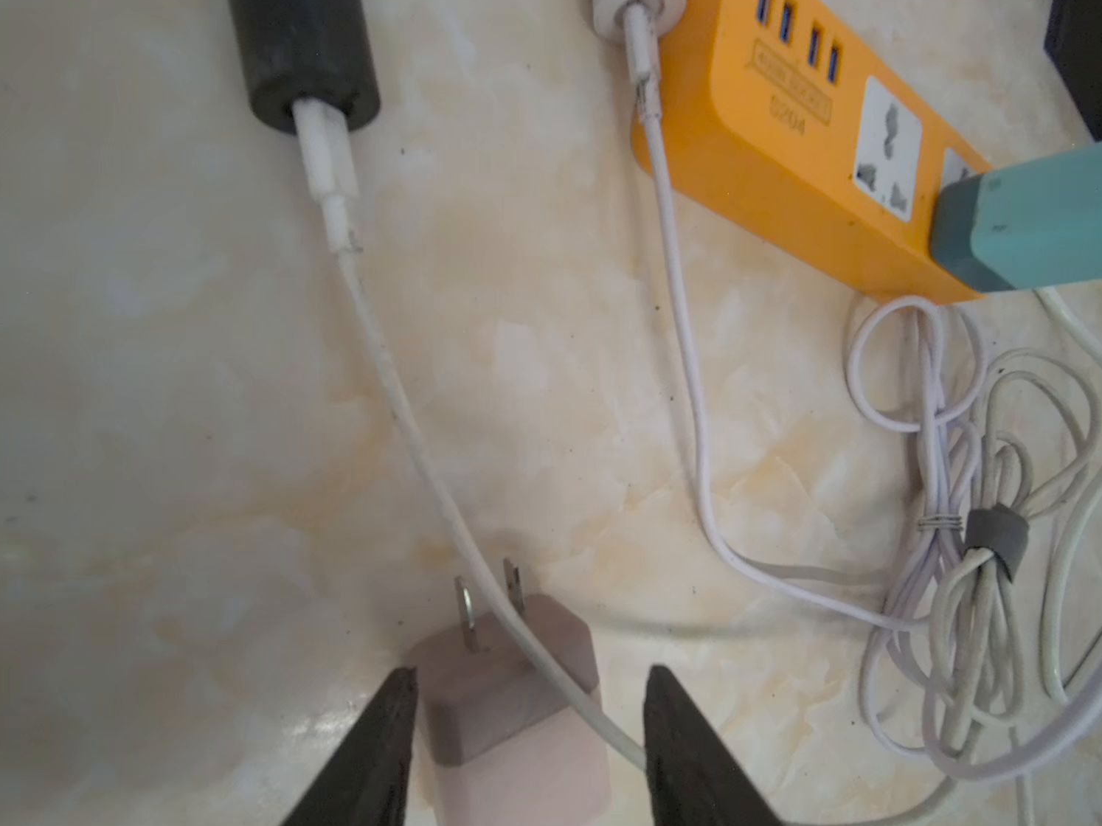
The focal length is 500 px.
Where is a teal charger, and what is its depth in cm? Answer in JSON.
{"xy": [1034, 226], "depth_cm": 14.6}
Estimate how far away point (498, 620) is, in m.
0.124
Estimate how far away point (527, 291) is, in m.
0.132
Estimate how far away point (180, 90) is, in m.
0.097
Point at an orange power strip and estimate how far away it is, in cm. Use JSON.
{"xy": [808, 145], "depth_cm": 13.9}
